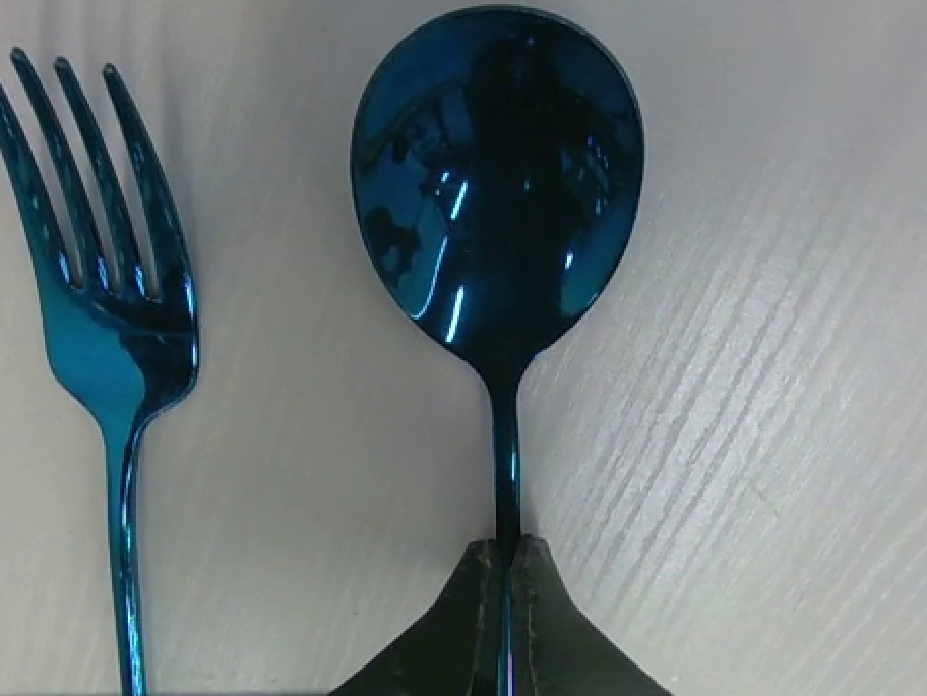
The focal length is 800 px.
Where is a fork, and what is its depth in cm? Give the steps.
Pixel: (118, 330)
Edge pixels: (52, 368), (198, 332)
Size in pixels = √((198 − 52)² + (368 − 332)²) = 150 px
Actual size ≈ 2.5 cm
Depth = focal length × actual size / size in pixels = 800 × 2.5 / 150 = 13.3 cm
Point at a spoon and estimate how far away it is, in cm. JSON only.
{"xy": [499, 143], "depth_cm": 11.1}
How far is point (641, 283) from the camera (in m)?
0.128
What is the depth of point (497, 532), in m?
0.146
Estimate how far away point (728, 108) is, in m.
0.116
